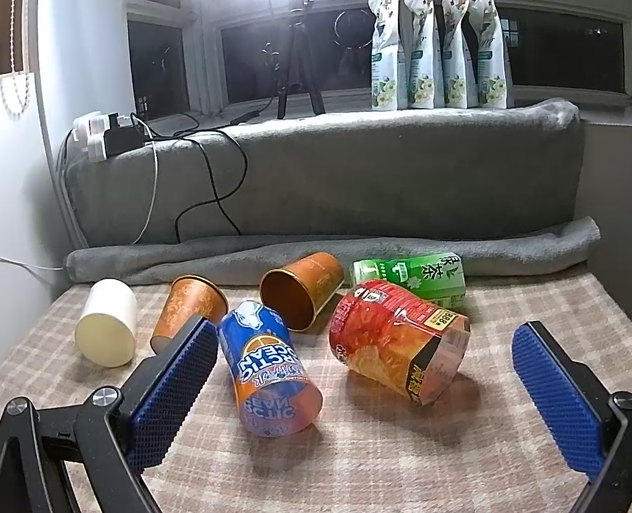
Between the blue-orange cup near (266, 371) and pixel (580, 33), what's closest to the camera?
blue-orange cup near (266, 371)
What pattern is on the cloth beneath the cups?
A plaid or checked pattern
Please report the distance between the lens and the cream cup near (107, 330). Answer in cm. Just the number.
34.0
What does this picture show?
Several cups and containers lie on their sides on a cloth-covered surface in front of a grey padded cushion, with two gripper fingers in the foreground.
